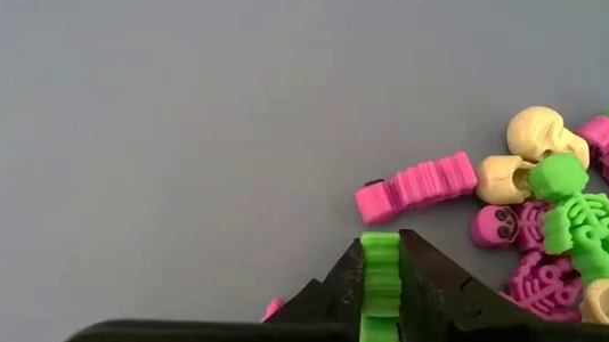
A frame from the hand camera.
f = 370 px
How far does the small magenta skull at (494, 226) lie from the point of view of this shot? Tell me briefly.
Approximately 3.9 inches.

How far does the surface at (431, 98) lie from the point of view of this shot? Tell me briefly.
Approximately 4.9 inches.

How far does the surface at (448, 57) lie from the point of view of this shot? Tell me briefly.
Approximately 5.0 inches.

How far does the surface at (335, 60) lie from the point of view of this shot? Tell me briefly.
Approximately 5.3 inches.

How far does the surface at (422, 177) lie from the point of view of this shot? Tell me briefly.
Approximately 4.0 inches.

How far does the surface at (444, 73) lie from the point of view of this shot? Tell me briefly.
Approximately 5.0 inches.

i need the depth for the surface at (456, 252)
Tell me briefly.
It's roughly 4.2 inches from the lens.

